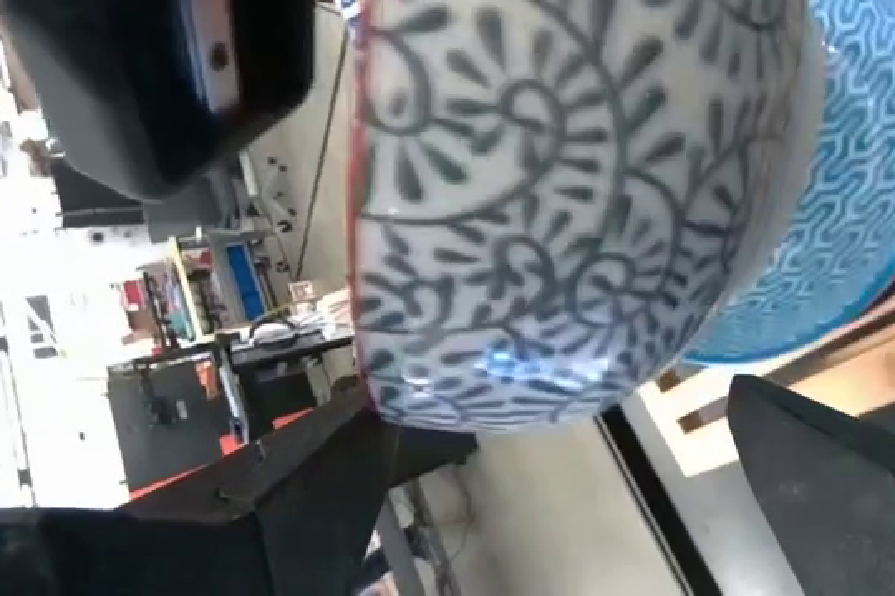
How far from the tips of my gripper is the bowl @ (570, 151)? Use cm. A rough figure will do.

6 cm

